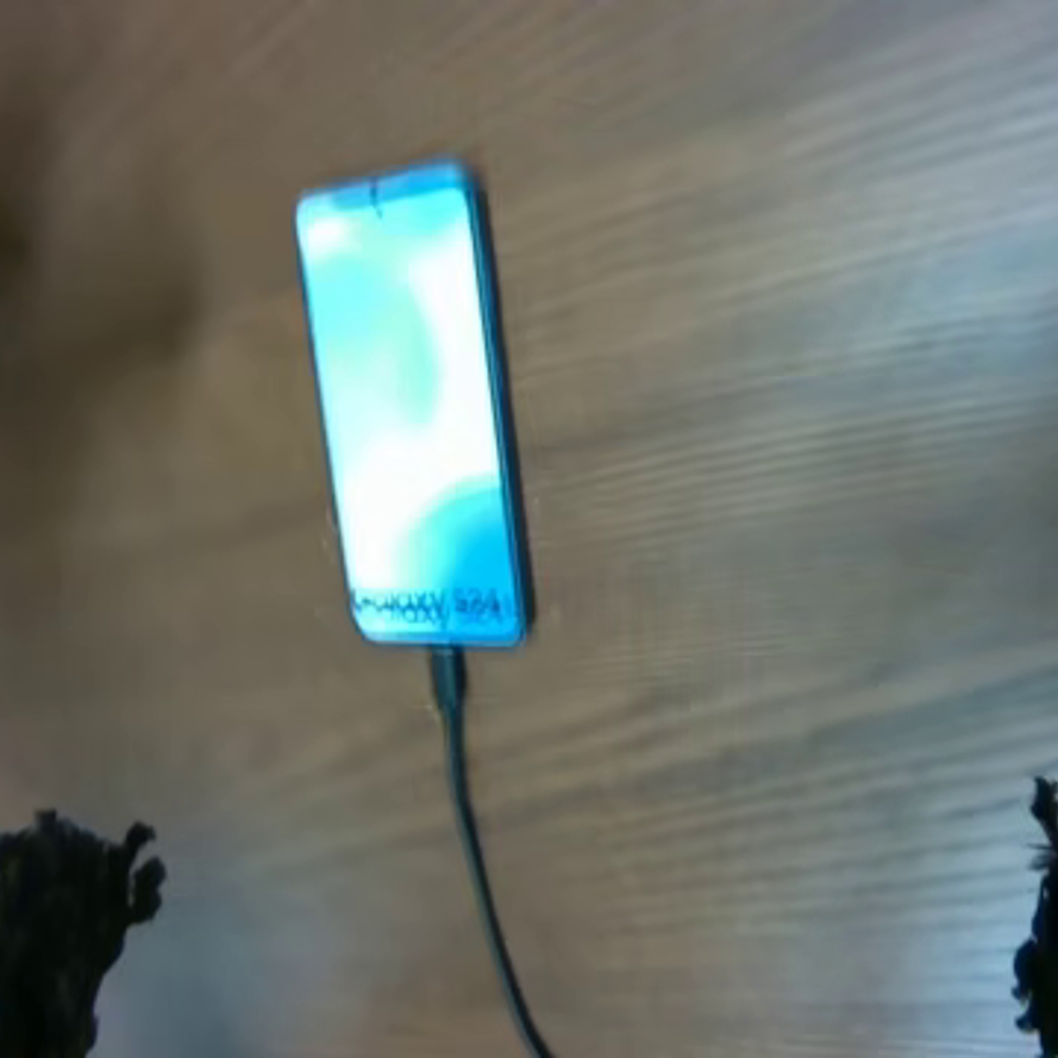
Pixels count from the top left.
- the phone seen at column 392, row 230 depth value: 31.7 cm
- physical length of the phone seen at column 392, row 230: 16.1 cm
